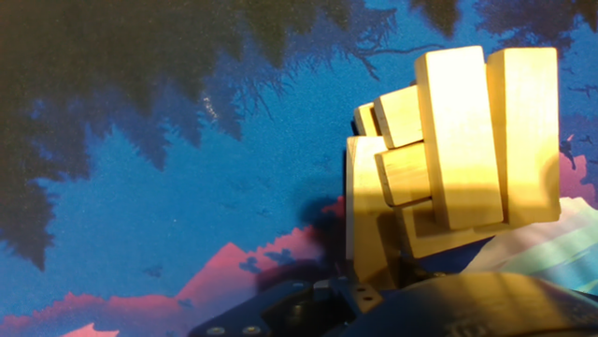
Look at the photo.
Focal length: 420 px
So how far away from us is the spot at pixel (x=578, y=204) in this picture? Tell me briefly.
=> The spot at pixel (x=578, y=204) sits about 28.0 cm away.
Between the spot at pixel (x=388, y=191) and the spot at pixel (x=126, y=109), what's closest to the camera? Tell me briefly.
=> Going with the spot at pixel (x=388, y=191).
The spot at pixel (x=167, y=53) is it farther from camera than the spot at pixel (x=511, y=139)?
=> yep
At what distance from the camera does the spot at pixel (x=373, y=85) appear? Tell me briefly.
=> Close to 26.3 cm.
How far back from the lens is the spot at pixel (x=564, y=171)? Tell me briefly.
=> 27.8 cm.
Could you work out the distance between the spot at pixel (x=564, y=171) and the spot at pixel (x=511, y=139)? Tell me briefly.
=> Looks like 12.6 cm.
